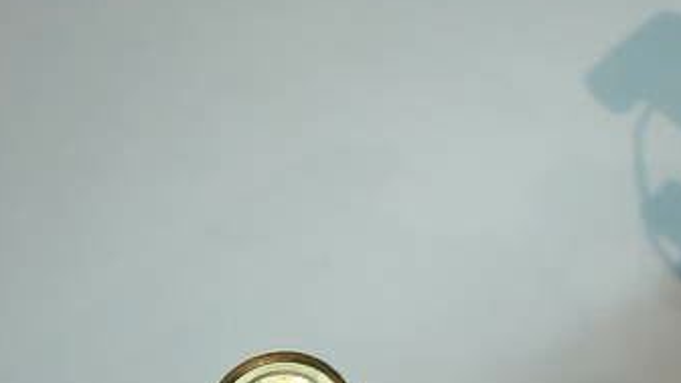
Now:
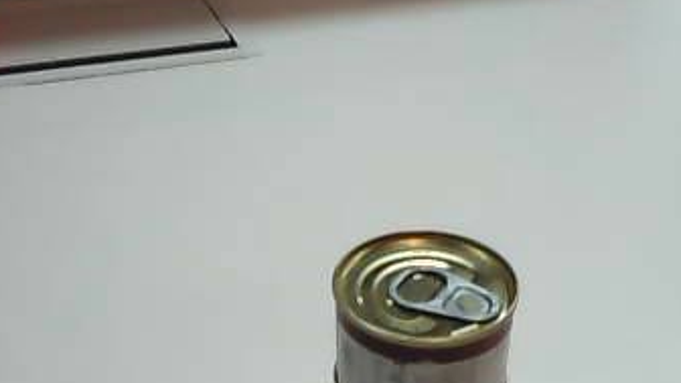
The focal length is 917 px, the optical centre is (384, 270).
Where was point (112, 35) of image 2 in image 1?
out of view
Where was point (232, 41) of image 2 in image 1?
out of view
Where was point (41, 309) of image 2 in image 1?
out of view
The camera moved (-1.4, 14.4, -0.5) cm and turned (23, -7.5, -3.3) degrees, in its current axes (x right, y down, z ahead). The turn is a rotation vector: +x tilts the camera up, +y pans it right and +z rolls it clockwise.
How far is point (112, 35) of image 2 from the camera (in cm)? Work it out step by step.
Match in image 1: out of view, so can't triangulate
Depth by eye ≈ 59.3 cm
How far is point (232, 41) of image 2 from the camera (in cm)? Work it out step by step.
Match in image 1: out of view, so can't triangulate
Depth by eye ≈ 59.2 cm
